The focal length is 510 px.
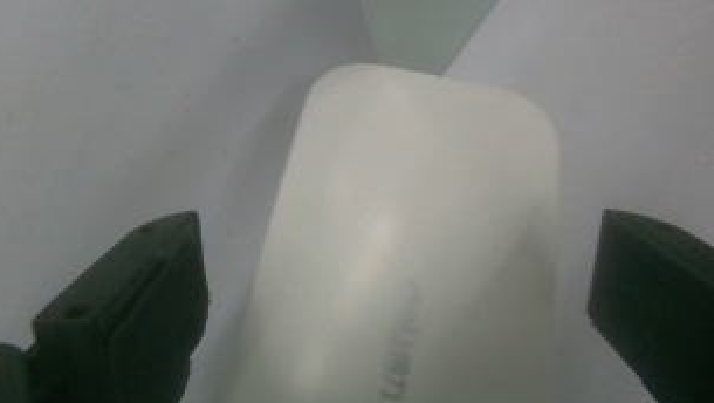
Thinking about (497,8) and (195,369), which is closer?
(195,369)

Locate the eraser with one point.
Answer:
[415,301]

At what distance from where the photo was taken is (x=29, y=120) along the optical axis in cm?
14.8

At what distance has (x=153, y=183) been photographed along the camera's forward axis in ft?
0.471

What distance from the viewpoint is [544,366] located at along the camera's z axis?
0.337 ft

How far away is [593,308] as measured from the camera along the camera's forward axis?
96 mm

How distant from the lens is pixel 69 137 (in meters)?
0.147

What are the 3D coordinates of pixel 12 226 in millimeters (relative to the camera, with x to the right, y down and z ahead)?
(-95, 7, 138)

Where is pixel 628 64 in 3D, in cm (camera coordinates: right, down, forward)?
(8.6, -4.3, 16.2)

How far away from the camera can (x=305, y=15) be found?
0.542ft

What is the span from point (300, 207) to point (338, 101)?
0.030 meters

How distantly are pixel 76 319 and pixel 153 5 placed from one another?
13.3 centimetres

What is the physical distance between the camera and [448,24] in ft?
0.495

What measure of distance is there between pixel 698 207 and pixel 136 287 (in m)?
0.149

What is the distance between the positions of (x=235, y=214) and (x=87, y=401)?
0.269 feet

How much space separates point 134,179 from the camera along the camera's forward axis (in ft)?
0.472

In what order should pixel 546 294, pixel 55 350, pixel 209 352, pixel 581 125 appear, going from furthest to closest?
pixel 581 125 > pixel 209 352 > pixel 546 294 > pixel 55 350

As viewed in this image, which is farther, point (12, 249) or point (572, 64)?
point (572, 64)
